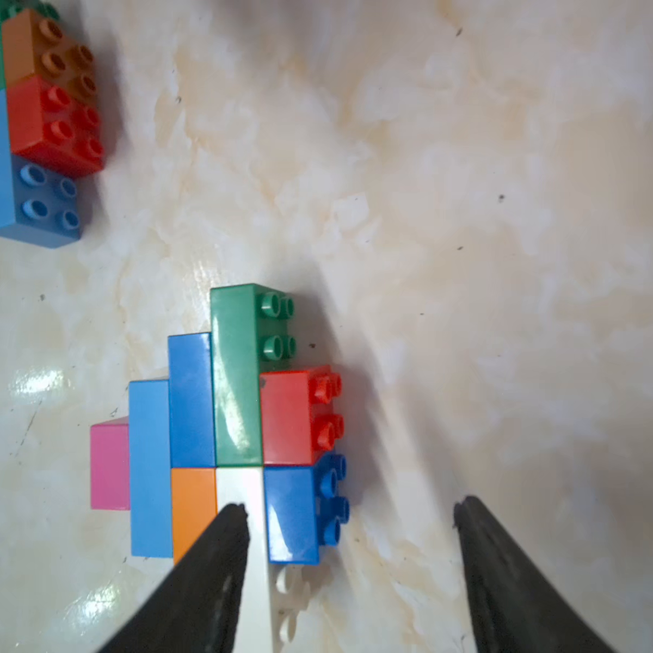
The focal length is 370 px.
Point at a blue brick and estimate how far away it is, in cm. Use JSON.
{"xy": [192, 436], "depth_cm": 14.3}
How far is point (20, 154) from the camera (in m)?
0.171
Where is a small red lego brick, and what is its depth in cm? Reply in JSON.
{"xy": [301, 423], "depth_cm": 13.4}
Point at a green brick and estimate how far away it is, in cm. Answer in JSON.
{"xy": [253, 347], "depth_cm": 13.8}
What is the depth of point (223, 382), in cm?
14.0
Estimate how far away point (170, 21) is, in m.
0.193
